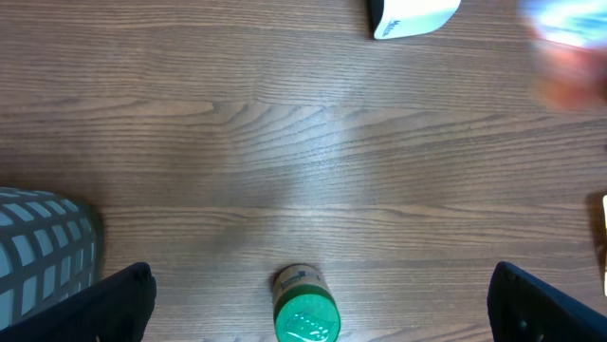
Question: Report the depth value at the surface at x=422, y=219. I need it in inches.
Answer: Roughly 16 inches

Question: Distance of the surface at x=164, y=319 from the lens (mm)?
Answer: Roughly 365 millimetres

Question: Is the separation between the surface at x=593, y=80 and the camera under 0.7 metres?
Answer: Yep

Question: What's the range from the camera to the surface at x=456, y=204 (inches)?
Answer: Roughly 16 inches

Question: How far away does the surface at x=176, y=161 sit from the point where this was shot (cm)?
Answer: Roughly 36 centimetres

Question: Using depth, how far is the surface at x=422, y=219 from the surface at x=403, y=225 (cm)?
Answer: Roughly 3 centimetres

